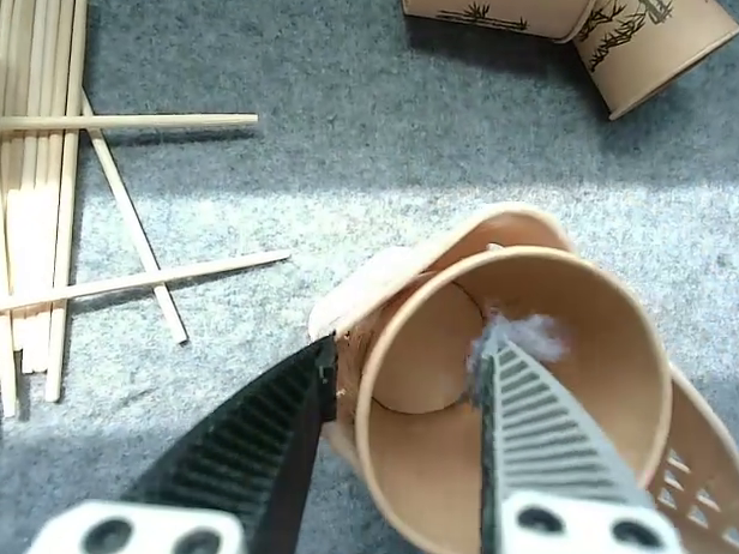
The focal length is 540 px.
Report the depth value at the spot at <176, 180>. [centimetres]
26.8 cm
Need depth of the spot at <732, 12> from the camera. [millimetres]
341 mm
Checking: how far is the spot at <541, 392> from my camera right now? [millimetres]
108 mm
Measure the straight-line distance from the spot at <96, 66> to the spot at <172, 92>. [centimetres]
4.1 cm
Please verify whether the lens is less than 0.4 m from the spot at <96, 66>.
yep
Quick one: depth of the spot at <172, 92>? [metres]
0.274 m
